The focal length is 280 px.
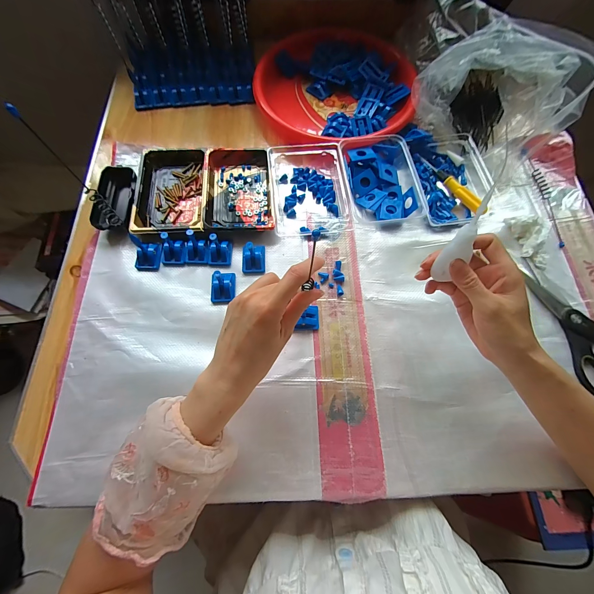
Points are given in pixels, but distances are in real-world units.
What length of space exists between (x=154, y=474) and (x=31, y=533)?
1241mm

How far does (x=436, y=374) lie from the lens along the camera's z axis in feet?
1.207

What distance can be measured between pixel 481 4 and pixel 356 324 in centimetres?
55.6

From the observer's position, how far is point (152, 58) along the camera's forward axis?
533mm

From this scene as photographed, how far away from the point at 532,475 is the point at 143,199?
0.653m

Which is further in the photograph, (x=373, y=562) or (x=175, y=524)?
(x=373, y=562)

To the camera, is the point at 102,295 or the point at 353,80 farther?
the point at 353,80

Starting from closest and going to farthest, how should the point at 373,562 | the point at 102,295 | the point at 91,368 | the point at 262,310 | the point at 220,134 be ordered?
1. the point at 262,310
2. the point at 373,562
3. the point at 91,368
4. the point at 102,295
5. the point at 220,134

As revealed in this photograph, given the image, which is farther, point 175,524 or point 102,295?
point 102,295

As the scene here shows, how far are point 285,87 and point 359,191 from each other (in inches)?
11.44

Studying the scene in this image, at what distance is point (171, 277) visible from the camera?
41.3 centimetres

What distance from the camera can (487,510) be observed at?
630 mm

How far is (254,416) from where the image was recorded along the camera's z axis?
33.7 cm

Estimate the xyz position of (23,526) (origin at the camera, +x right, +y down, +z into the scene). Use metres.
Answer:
(-0.920, 0.774, 0.930)

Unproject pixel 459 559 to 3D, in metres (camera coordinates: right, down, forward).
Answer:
(0.164, 0.265, 0.279)

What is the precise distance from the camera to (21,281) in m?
0.890

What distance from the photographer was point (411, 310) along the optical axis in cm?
39.7

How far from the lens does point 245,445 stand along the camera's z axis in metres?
0.328

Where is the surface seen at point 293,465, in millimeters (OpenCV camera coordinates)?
(-4, 198, 325)

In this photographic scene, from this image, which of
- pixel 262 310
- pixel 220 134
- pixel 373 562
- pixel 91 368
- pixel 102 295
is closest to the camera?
pixel 262 310

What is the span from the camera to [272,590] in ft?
0.916

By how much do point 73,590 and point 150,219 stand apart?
43.5cm

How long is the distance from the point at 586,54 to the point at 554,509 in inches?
32.16
